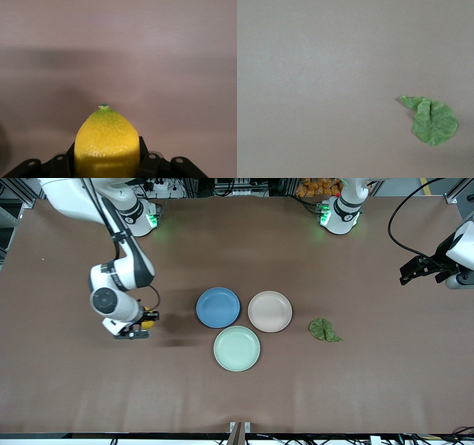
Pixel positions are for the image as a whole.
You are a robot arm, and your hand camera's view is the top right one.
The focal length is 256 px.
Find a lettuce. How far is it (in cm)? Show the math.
Location: (432, 119)
Endpoints: (423, 97), (441, 144)
Size in the image = sqrt((441 - 423)^2 + (144 - 97)^2) = 50 px
Real size ≈ 12.0 cm
Distance from the camera = focal length * real size / size in the image = 256 * 12.0 / 50 = 61.4 cm
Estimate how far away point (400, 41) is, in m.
0.590
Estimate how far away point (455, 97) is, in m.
0.599
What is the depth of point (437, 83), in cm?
59.7
